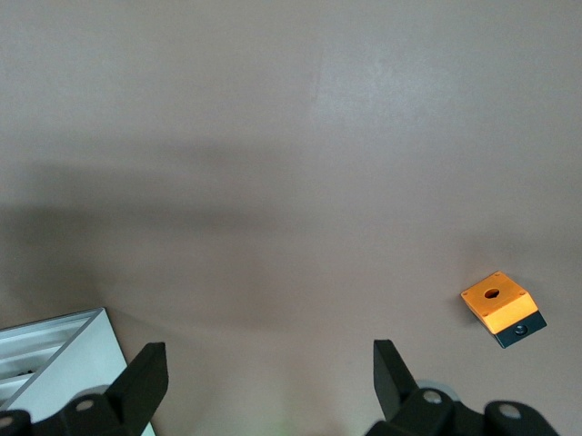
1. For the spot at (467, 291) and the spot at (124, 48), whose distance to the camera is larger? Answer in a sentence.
Looking at the spot at (467, 291) and the spot at (124, 48), the one further back is the spot at (467, 291).
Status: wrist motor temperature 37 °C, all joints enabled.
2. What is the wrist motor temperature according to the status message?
The wrist motor temperature is 37 °C.
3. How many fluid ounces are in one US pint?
16 fluid ounces
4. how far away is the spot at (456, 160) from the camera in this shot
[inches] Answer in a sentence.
Relative to the camera, the spot at (456, 160) sits at a depth of 20.1 inches.
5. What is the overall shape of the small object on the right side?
A rectangular block
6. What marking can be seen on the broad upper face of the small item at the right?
It has a dark round hole in it.
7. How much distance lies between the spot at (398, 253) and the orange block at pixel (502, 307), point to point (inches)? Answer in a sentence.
Measured point to point, the spot at (398, 253) and the orange block at pixel (502, 307) are 6.3 inches apart.
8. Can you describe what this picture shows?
A plain greyish surface with a small orange and black block on the right, part of a white object at the lower left, and two black gripper fingers along the bottom edge.
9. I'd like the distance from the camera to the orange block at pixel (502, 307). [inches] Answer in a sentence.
In this image, the depth of the orange block at pixel (502, 307) is roughly 19.5 inches.
